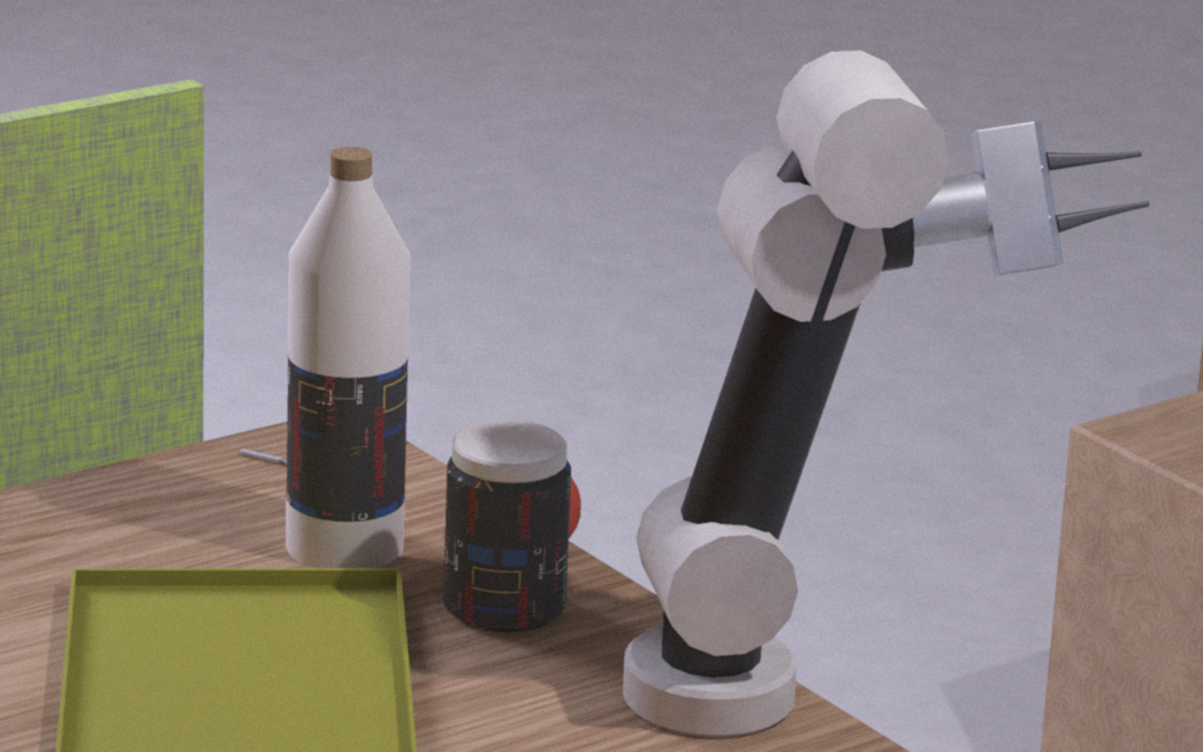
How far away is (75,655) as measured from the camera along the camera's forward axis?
277.6cm

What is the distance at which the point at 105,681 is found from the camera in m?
2.741

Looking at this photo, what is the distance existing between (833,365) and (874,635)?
178.2cm

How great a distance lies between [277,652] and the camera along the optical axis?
279.3 centimetres

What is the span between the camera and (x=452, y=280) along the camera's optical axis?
535.3 centimetres

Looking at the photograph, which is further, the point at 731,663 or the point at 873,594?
the point at 873,594

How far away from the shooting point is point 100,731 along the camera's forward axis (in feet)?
8.771

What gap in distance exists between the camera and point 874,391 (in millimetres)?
5053

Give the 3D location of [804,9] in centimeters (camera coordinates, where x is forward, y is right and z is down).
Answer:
(655.6, 33.6, -60.5)

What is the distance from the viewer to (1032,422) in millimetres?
4980

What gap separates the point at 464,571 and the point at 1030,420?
88.52 inches

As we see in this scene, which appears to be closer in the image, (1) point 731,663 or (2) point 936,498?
(1) point 731,663

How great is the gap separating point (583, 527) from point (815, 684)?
459mm

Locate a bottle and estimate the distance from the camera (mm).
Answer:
[347, 376], 2867 mm

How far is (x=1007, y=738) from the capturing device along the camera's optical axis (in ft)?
13.740

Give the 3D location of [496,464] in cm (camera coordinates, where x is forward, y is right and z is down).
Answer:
(279.3, -7.4, 6.3)

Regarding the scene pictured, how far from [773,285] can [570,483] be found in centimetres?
29.6
